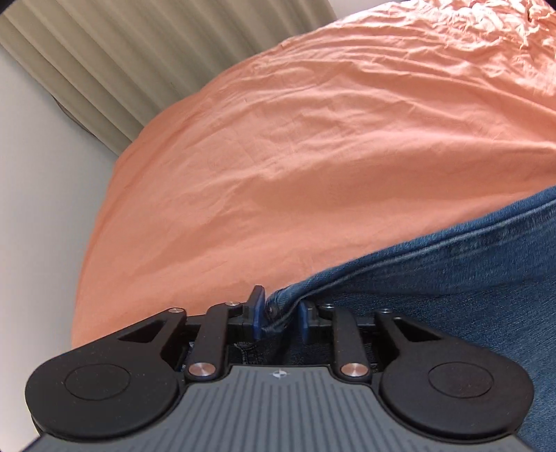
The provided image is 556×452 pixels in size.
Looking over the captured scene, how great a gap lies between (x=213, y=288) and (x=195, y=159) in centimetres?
23.4

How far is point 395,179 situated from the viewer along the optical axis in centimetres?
20.7

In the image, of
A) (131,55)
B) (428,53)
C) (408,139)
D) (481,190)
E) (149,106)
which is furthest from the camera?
(149,106)

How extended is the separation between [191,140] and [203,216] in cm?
21.3

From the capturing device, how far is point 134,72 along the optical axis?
0.865 metres

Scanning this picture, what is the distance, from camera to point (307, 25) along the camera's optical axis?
0.900 metres

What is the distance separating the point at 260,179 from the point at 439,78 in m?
0.264

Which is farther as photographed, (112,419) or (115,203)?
(115,203)

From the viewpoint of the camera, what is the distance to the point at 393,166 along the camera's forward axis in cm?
21.1

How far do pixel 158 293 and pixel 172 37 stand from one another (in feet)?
3.630

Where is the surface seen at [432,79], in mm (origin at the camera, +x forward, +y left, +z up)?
(241, -192, 193)

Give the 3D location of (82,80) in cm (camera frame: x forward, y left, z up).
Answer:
(79.6, 92.8, 71.9)

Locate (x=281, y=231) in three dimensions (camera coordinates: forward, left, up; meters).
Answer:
(0.236, -0.002, 0.001)

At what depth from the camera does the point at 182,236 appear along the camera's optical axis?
29.4cm

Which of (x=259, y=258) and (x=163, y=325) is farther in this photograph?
(x=259, y=258)

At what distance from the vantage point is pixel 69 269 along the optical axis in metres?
0.717

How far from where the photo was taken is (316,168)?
247mm

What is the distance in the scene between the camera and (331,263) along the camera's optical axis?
0.640 ft

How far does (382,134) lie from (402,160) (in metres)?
0.045

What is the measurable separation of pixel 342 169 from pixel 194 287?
0.598 feet

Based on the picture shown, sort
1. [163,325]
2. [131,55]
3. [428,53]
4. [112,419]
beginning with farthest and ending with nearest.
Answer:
1. [131,55]
2. [428,53]
3. [163,325]
4. [112,419]

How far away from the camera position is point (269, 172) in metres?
0.277

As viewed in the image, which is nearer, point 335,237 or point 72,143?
point 335,237
